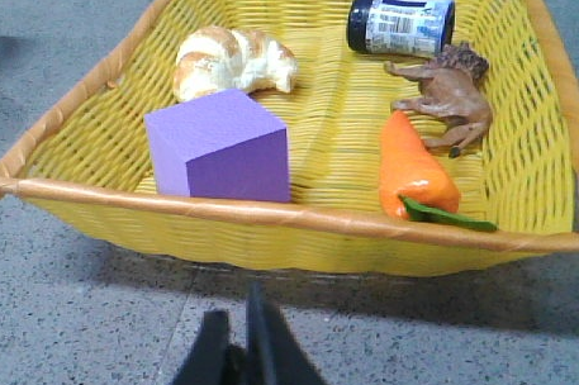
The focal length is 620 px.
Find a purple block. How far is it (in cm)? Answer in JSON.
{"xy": [217, 145], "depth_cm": 31.8}
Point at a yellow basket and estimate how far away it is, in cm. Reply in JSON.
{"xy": [299, 219], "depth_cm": 26.9}
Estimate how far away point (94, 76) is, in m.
0.419
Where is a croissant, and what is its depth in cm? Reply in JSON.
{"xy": [229, 62], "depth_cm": 46.0}
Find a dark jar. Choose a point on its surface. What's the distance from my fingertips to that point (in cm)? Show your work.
Where the fingertips would meet: at (247, 356), depth: about 11.7 cm
Dark jar: at (400, 23), depth: about 49.3 cm
Forward = object depth - fingertip depth = 49.3 - 11.7 = 37.6 cm
Right of the fingertips: about 13.0 cm
Down from the fingertips: about -15.9 cm
Total distance = sqrt(forward^2 + right^2 + down^2) = sqrt(37.6^2 + 13.0^2 + (-15.9)^2) = 42.8 cm
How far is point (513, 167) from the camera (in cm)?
35.3
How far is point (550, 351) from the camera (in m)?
0.294
